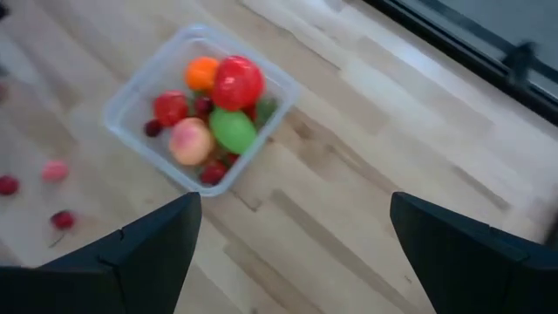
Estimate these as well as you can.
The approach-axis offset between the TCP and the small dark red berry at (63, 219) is 184 mm.
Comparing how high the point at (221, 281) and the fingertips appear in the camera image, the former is lower.
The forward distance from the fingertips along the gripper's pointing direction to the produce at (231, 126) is 222 mm.
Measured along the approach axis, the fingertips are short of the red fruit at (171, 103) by 248 mm.
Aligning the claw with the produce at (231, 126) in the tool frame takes 65 mm left and 27 mm down.
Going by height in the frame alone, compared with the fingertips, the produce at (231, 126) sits higher.
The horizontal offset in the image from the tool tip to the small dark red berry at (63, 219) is 261 mm left.
